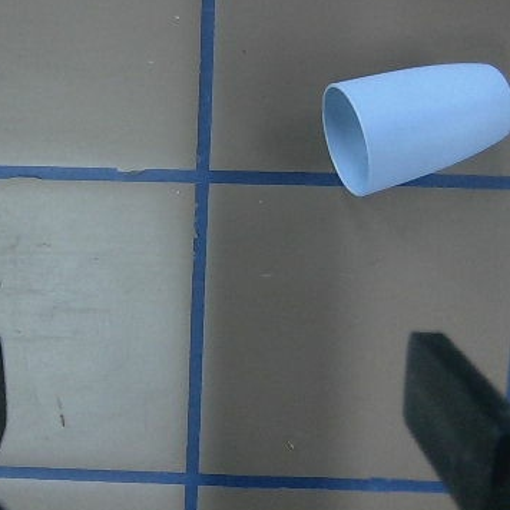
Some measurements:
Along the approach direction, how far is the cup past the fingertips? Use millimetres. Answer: 268 mm
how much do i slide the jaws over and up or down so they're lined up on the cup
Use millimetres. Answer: 131 mm right / 21 mm up
